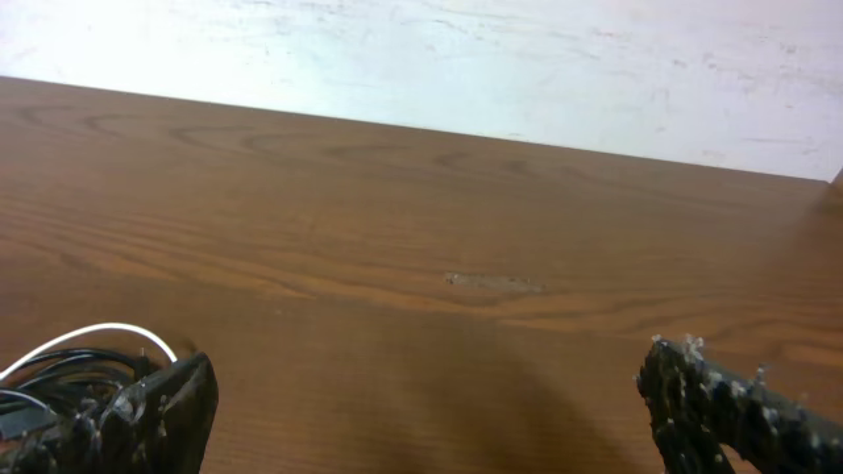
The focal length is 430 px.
Operator: distance from camera to the paler brown board at x=423, y=282?
a: 0.625 m b: 1.102 m c: 0.355 m
Robot: c
Operator: Give the horizontal offset in the image from the fingertips to the paler brown board at x=423, y=282. (Unit: m)
Robot: right 0.003 m
